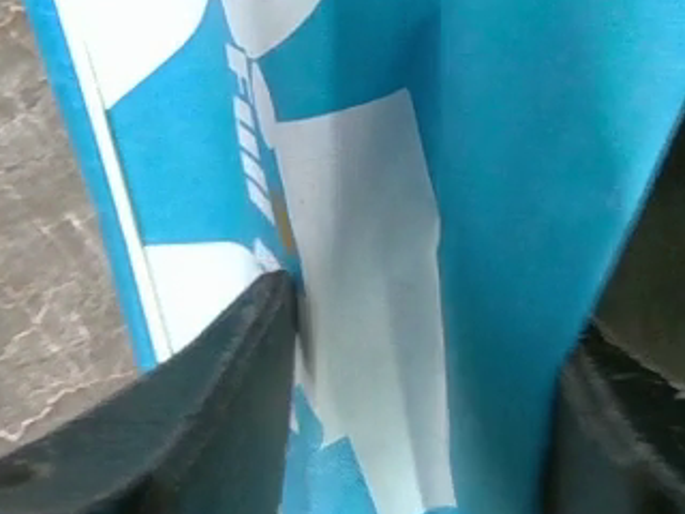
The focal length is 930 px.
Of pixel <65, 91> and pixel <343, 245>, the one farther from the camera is pixel <65, 91>.
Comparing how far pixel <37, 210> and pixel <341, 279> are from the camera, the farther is pixel <37, 210>.
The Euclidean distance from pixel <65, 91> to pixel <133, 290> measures 5.0 centimetres.
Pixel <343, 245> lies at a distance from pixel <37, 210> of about 11.7 centimetres.
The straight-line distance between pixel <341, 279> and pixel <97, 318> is 11.8 centimetres.
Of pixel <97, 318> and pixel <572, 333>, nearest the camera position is pixel <572, 333>.
